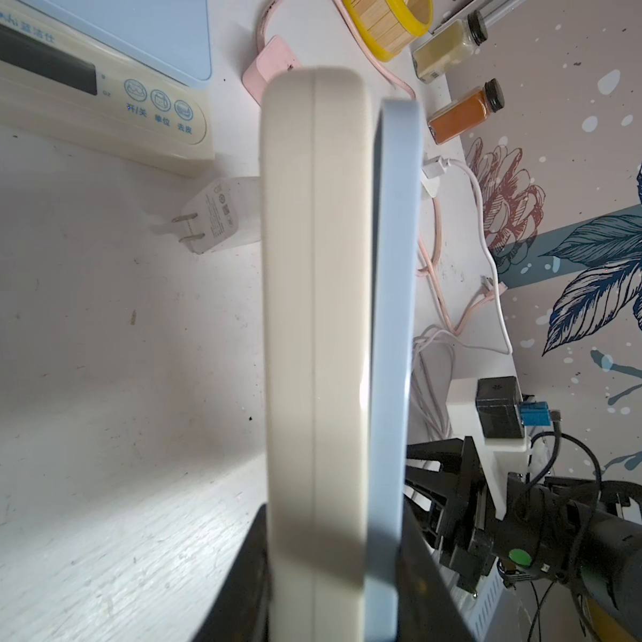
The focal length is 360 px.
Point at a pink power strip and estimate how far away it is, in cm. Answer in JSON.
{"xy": [277, 59], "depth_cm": 29.7}
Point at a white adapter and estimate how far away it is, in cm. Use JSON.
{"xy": [220, 215], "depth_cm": 21.5}
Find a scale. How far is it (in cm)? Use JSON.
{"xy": [13, 68], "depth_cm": 17.1}
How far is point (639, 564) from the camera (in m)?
0.194
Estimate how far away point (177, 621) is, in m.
0.196
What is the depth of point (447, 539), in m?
0.282
